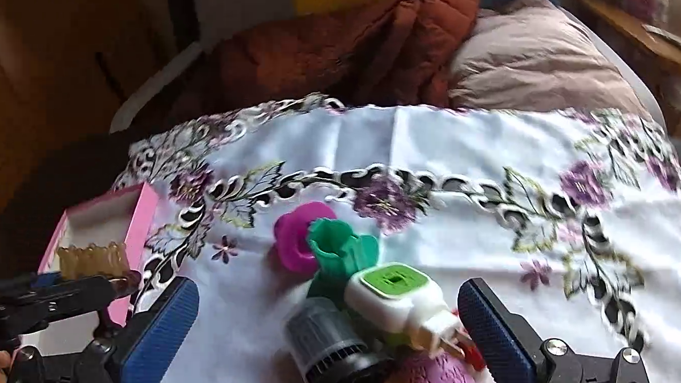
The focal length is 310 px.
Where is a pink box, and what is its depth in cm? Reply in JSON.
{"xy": [102, 219], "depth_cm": 34.9}
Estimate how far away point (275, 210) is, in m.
0.29
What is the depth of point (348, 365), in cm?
14.7
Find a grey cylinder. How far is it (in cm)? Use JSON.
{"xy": [330, 350], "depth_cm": 15.7}
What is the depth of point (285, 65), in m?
0.60
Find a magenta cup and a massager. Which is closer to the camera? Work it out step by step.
Magenta cup: at (297, 239), depth ≈ 23.2 cm
Massager: at (92, 262), depth ≈ 14.6 cm
Comparison: 14.6 < 23.2
Answer: massager
